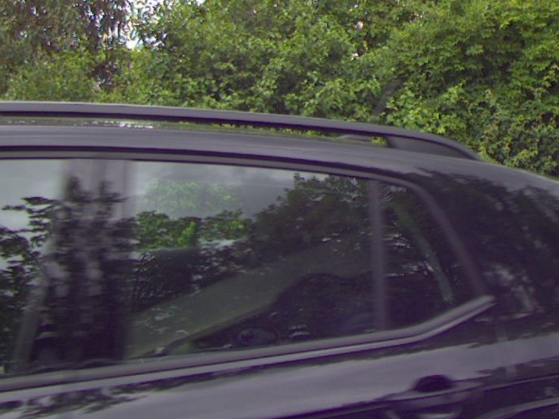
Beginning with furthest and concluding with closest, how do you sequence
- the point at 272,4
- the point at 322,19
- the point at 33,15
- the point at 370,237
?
the point at 33,15 → the point at 272,4 → the point at 322,19 → the point at 370,237

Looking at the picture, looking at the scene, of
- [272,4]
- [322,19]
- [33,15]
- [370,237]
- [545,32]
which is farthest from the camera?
[33,15]

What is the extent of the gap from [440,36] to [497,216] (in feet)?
20.9

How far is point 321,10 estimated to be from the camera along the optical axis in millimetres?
9502

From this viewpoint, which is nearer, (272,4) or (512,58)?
(512,58)

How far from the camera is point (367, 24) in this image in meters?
9.23

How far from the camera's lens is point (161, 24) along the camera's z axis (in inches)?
354

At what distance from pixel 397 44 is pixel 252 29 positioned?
166 cm

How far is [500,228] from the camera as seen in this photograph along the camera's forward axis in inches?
89.6

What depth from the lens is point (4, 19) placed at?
1147 centimetres

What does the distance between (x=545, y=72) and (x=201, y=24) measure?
4.27 m

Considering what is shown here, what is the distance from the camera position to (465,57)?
847 cm

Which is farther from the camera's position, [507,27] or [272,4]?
[272,4]

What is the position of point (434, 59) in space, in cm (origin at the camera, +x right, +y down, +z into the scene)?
(165, -152, 841)

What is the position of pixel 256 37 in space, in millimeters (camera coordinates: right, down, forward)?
(-250, -1847, 8857)

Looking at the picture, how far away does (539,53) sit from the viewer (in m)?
8.26

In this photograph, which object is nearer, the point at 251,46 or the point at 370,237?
the point at 370,237

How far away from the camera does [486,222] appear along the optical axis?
2440 millimetres

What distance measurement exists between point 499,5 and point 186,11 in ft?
14.3

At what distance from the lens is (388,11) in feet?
30.1

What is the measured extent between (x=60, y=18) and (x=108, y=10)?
0.99 metres

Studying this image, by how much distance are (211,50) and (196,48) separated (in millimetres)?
452

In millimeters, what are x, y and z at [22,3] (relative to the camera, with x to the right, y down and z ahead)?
(-3989, -3065, 12285)
